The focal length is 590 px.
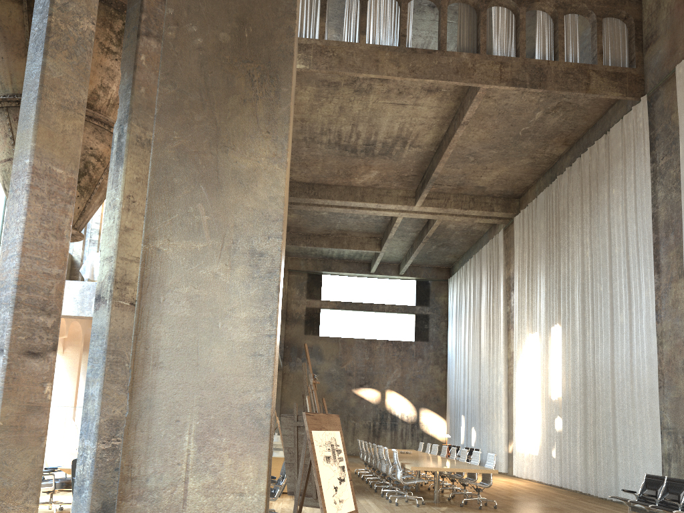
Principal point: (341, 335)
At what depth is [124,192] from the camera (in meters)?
5.77

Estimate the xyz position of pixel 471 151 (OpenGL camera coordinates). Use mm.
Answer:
(3728, 5297, -16845)

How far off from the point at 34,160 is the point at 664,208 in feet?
38.8

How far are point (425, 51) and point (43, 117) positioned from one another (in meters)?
10.5

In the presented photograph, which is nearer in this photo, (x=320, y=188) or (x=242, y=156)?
(x=242, y=156)

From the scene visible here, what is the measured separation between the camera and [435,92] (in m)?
14.0

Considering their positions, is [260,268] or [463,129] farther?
[463,129]

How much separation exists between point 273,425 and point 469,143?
538 inches

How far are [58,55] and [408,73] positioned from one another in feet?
32.2

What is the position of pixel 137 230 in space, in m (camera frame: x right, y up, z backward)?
(-2.04, 1.05, -5.84)

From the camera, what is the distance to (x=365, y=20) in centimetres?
1259

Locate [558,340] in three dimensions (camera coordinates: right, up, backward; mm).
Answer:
(5894, -140, -16011)

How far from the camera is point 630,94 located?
505 inches

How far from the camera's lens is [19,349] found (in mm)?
3714

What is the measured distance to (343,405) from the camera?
28.1 m

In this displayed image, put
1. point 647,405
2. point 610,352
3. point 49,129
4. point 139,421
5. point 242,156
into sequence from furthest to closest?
point 610,352 → point 647,405 → point 242,156 → point 139,421 → point 49,129

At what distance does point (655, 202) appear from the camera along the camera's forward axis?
12.2m

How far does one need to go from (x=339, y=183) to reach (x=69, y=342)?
10.1 m

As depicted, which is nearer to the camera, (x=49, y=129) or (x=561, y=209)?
(x=49, y=129)

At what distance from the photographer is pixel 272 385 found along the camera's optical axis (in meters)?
4.51

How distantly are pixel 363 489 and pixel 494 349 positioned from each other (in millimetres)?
9870

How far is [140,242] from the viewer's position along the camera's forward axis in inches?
231

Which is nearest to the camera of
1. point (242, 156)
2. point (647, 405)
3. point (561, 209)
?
point (242, 156)
